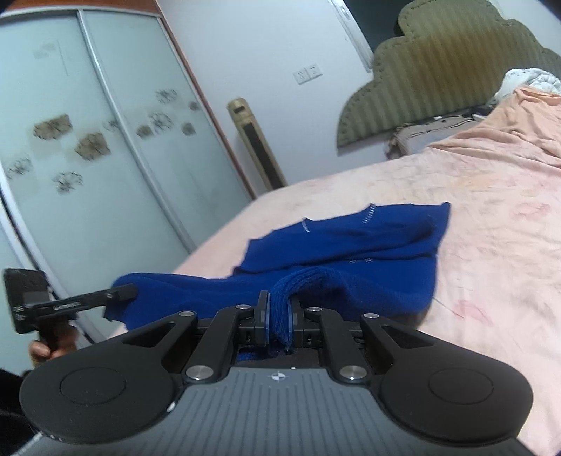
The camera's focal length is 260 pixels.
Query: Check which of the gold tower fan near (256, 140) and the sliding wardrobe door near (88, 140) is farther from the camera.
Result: the gold tower fan
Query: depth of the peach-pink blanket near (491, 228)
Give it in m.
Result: approximately 0.322 m
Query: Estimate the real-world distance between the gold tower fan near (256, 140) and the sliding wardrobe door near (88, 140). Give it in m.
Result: approximately 0.979 m
